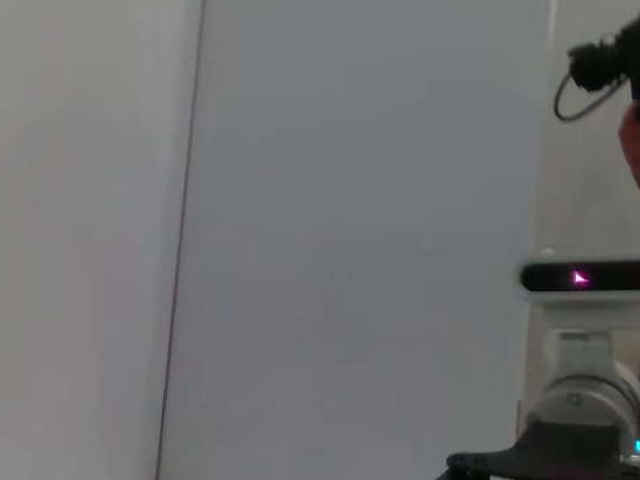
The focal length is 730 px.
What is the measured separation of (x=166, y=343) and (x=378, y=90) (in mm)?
375

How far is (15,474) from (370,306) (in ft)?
1.281

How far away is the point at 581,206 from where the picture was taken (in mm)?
1037

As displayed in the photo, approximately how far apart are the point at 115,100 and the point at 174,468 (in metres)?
0.422

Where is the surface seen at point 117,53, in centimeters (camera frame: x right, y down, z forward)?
(-19.1, -17.7, 69.2)

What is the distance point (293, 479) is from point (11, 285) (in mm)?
401

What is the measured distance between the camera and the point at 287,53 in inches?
33.15

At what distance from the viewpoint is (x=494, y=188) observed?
2.604 feet

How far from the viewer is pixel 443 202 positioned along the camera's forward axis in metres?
0.802

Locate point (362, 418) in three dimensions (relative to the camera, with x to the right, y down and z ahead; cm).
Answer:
(4.6, 19.4, 80.8)

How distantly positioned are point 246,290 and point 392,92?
27.7 centimetres

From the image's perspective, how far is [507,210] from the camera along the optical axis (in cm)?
79.1

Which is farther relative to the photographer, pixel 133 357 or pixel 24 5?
pixel 133 357

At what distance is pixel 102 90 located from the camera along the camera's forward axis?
670mm

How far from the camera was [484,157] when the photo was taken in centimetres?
79.7

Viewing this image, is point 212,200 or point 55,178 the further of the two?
point 212,200

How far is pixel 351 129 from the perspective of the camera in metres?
0.824

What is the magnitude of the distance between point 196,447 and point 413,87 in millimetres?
472

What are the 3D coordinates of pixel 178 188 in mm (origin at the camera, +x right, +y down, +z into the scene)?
(-164, -60, 846)

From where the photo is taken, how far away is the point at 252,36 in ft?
2.791

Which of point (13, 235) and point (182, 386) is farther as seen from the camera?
point (182, 386)
